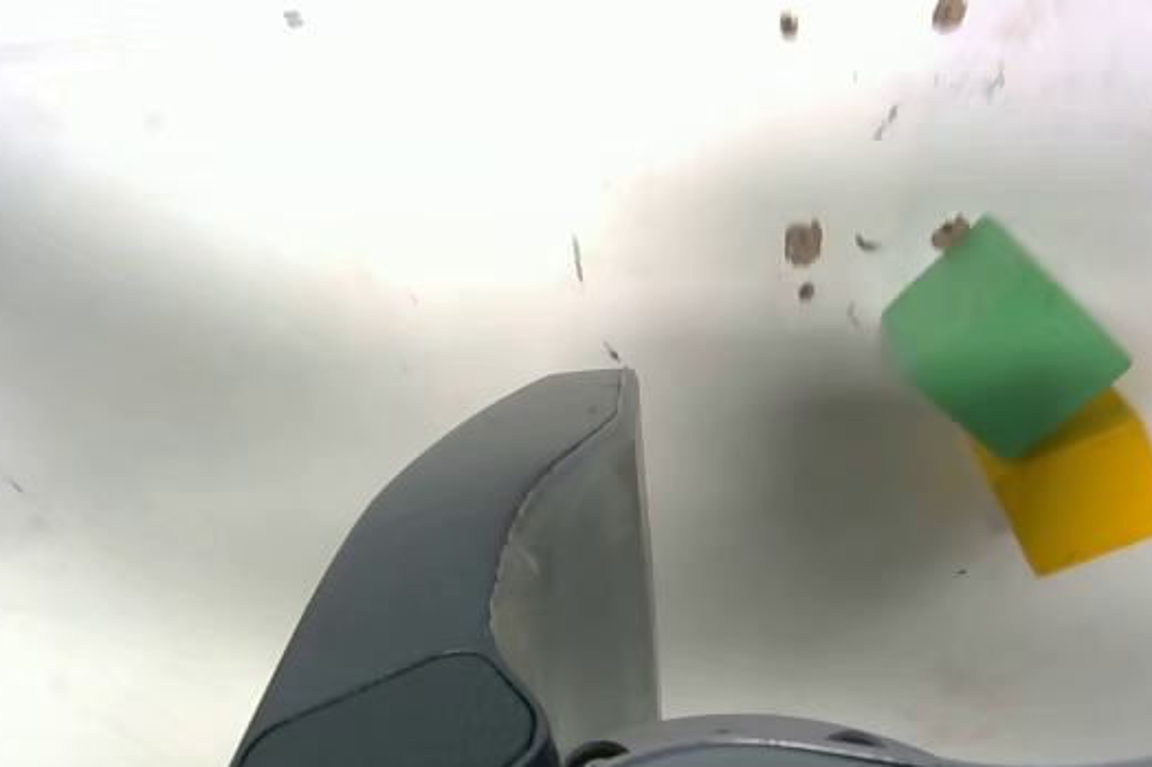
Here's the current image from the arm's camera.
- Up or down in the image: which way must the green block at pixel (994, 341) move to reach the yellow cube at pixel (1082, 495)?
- Down.
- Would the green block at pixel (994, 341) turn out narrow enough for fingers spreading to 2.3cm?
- Nope.
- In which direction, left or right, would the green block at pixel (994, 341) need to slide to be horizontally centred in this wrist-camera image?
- Left.
